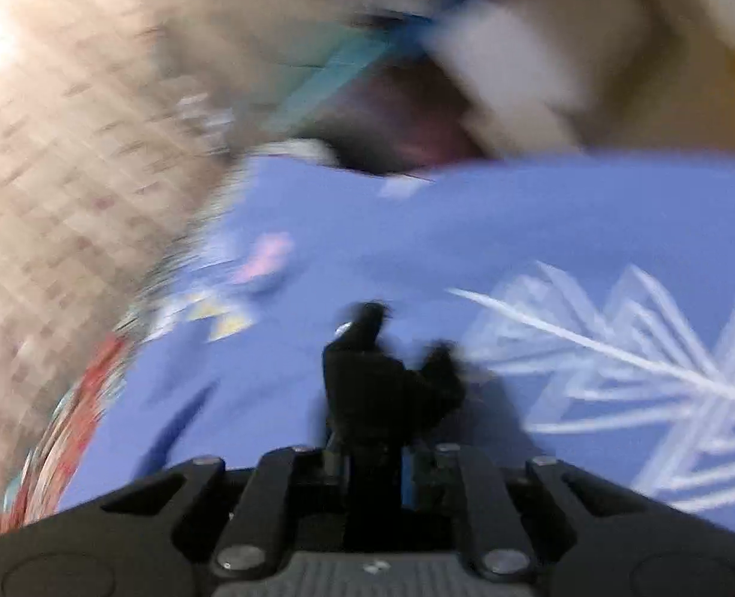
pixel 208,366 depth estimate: 411mm.
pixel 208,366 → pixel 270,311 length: 102mm.
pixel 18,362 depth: 993mm.
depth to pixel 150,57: 989mm.
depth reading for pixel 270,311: 368mm.
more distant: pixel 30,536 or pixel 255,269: Pixel 255,269.
